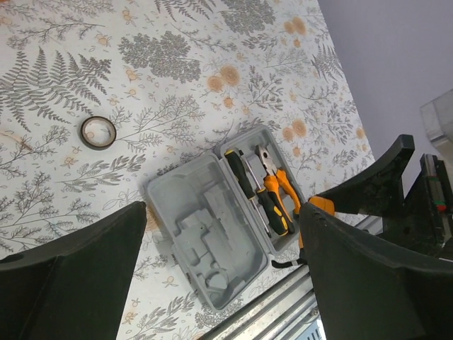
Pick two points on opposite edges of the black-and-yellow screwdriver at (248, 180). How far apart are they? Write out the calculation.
Physical size ≈ 16.5 cm
Edge pixels: (227, 151), (286, 233)
Size in the image = √((286 − 227)² + (233 − 151)²) = 101 px
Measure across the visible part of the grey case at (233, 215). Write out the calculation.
Physical size ≈ 19.9 cm
Edge pixels: (202, 155), (263, 271)
Size in the image = √((263 − 202)² + (271 − 155)²) = 131 px
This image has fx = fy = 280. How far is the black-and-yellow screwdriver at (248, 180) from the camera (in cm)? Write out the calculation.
Depth = focal length × physical size ÷ size in the image = 280 × 16.5 ÷ 101 = 45.7 cm
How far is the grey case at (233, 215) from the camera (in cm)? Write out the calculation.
Depth = focal length × physical size ÷ size in the image = 280 × 19.9 ÷ 131 = 42.5 cm
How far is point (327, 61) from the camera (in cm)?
68.1
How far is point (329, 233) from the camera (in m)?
0.107
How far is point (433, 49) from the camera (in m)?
0.599
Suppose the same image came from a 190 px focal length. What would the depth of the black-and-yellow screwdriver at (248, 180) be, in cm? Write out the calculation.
Depth = focal length × physical size ÷ size in the image = 190 × 16.5 ÷ 101 = 31.0 cm
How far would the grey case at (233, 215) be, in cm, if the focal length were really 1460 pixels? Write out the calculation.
Depth = focal length × physical size ÷ size in the image = 1460 × 19.9 ÷ 131 = 221.8 cm
